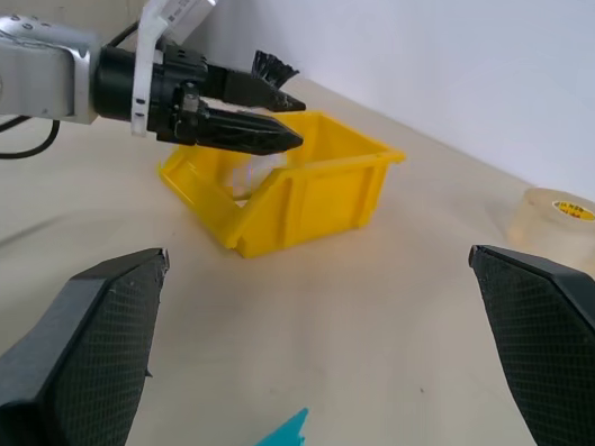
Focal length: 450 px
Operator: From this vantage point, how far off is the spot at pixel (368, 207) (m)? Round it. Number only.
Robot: 0.42
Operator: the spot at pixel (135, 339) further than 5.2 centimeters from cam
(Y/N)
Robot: Y.
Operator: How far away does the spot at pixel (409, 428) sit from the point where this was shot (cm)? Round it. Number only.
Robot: 24
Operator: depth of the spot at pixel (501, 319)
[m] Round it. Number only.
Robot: 0.09
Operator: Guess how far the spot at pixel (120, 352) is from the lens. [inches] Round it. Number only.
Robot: 3
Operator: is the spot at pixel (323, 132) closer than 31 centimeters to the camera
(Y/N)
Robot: N.
